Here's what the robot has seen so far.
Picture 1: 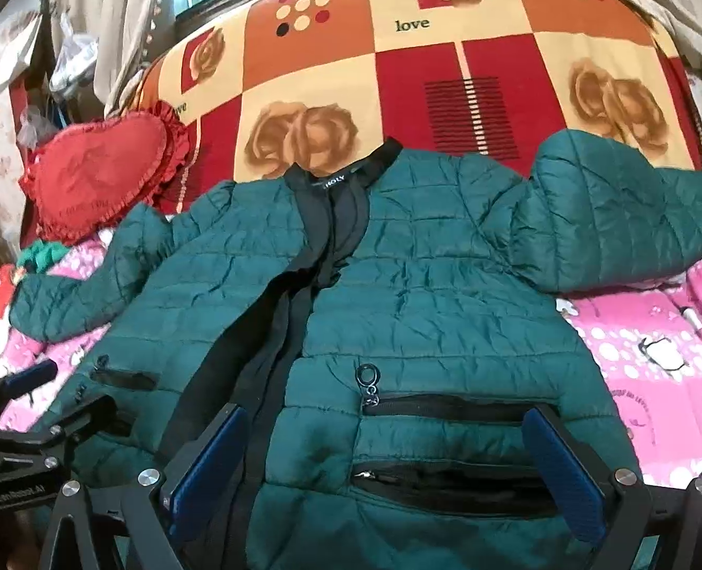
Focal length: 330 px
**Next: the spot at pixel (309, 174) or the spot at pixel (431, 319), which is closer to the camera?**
the spot at pixel (431, 319)

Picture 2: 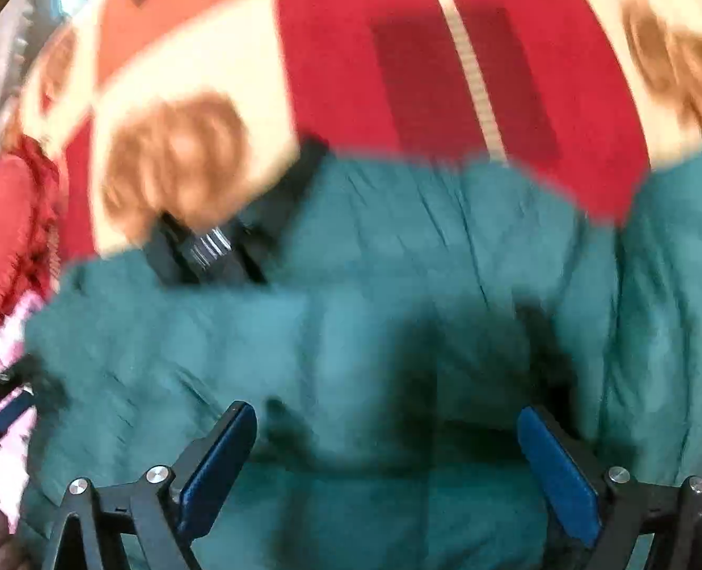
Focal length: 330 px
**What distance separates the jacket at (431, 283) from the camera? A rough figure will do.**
15 cm

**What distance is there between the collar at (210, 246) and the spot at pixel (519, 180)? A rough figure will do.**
20 cm

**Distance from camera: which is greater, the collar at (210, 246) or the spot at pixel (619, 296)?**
the collar at (210, 246)

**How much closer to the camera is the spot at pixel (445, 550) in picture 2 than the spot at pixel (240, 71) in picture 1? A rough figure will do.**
42 cm

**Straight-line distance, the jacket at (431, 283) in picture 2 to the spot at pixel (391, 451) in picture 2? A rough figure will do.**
8 cm

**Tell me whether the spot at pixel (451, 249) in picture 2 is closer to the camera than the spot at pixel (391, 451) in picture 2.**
no

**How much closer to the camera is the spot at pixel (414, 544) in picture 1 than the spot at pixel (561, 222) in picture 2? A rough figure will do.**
4 cm

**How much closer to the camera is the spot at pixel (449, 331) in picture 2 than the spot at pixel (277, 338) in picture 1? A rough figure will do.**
9 cm

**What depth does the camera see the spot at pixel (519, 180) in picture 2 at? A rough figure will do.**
16 cm

